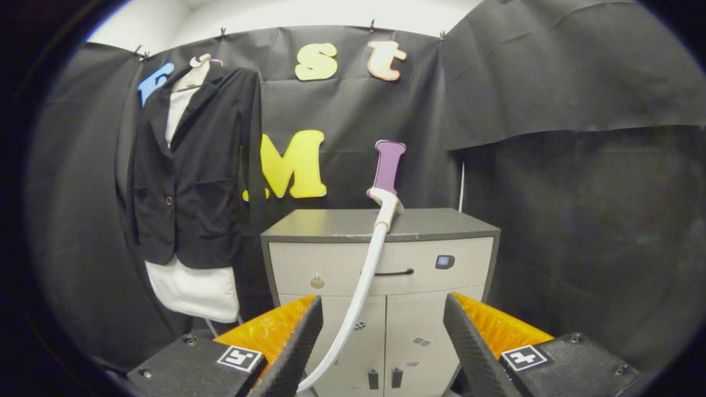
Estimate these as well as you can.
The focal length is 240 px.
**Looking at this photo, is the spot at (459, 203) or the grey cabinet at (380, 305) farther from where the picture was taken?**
The spot at (459, 203)

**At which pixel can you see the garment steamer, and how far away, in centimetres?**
(387, 170), 101.8 cm

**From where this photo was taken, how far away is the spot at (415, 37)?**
Roughly 91.0 cm

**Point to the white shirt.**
(196, 290)

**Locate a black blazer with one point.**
(196, 170)

